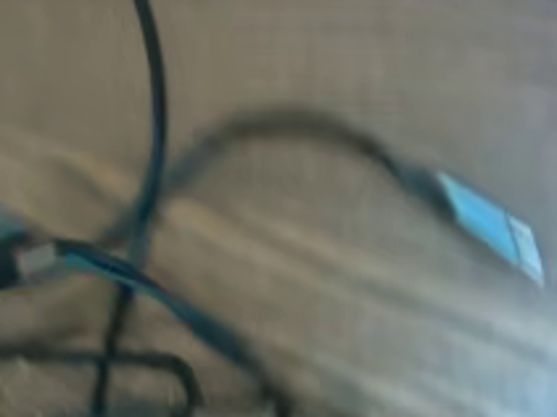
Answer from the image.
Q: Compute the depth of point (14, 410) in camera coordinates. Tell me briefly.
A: Looks like 0.309 meters.
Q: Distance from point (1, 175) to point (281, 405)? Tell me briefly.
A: My estimate is 0.151 meters.
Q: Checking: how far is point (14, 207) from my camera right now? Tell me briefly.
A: Somewhere near 0.332 meters.
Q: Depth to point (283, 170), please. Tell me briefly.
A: 0.292 meters or so.
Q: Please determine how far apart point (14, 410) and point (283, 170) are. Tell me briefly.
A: I get 0.134 meters.
